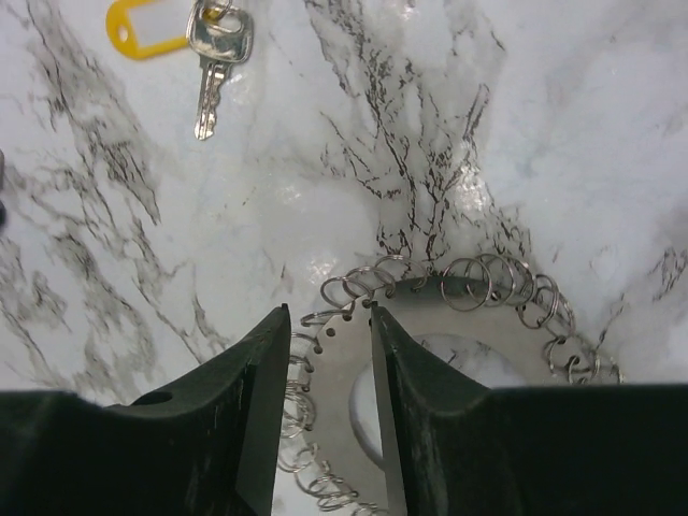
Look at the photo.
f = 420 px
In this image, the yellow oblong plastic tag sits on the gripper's left.
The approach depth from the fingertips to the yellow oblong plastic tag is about 106 mm.
